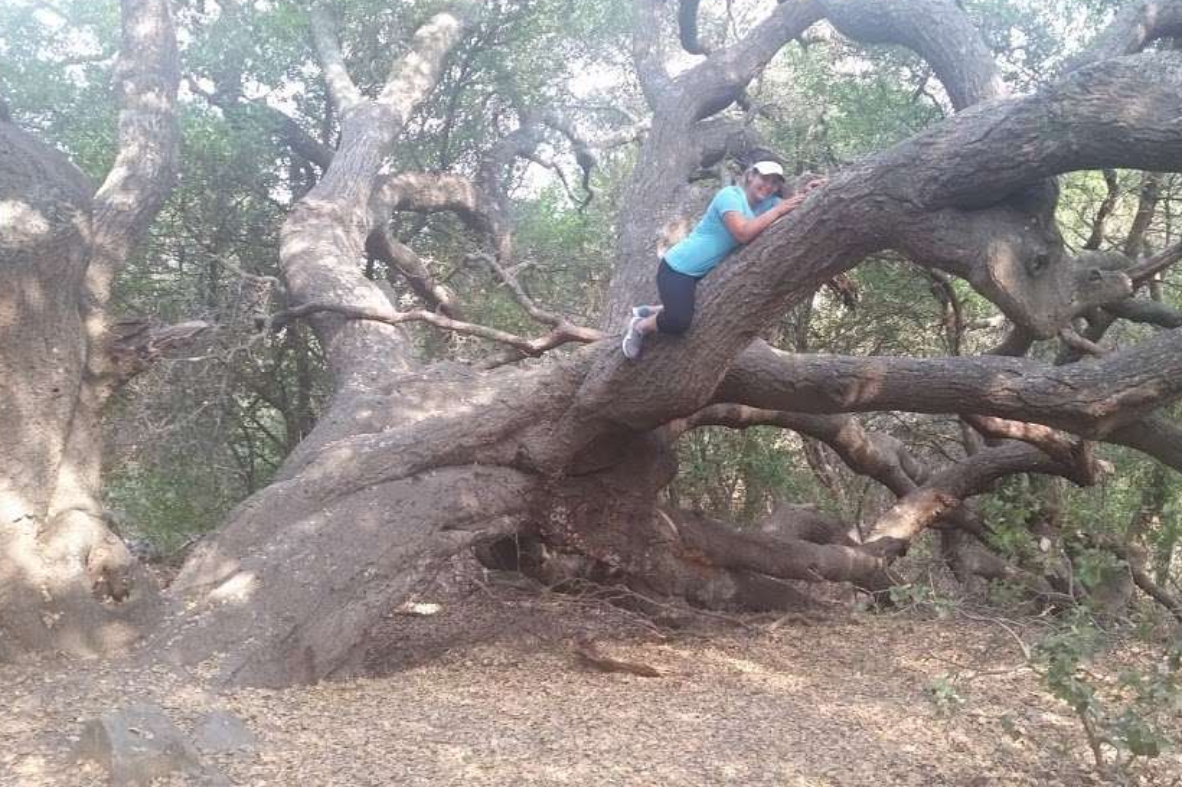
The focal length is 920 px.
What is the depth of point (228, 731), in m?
3.217
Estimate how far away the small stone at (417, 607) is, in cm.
605.1
